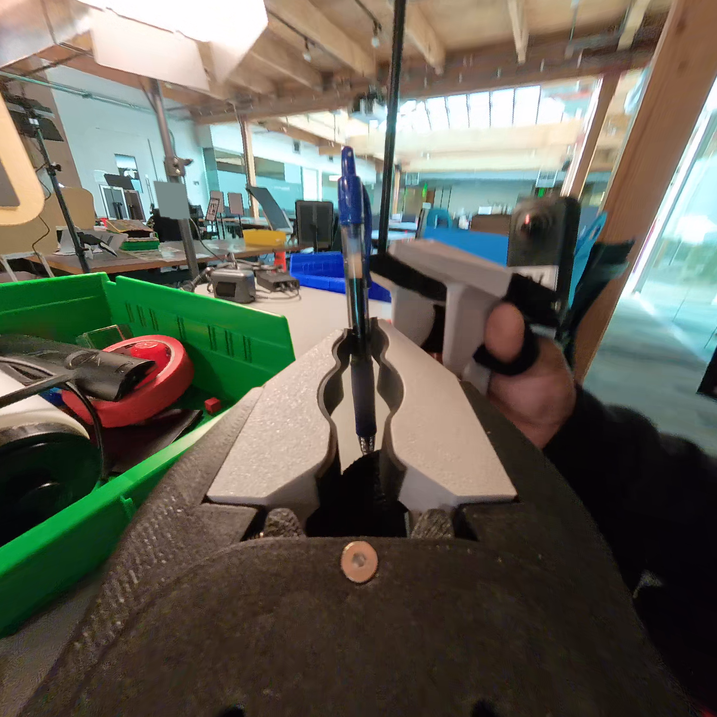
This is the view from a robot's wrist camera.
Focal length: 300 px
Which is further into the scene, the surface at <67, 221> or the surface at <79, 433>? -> the surface at <67, 221>
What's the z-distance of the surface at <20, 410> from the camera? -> 17.1 cm
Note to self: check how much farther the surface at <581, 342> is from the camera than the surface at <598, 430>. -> 120.8 cm
